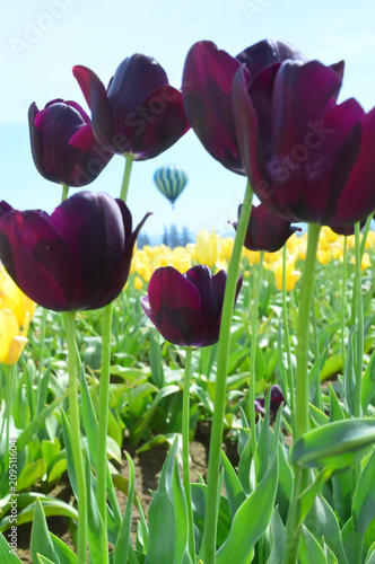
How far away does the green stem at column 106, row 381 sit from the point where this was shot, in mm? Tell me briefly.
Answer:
The depth of the green stem at column 106, row 381 is 757 millimeters.
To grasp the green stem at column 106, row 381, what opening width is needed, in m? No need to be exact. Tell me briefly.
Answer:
The width of the green stem at column 106, row 381 is 0.01 meters.
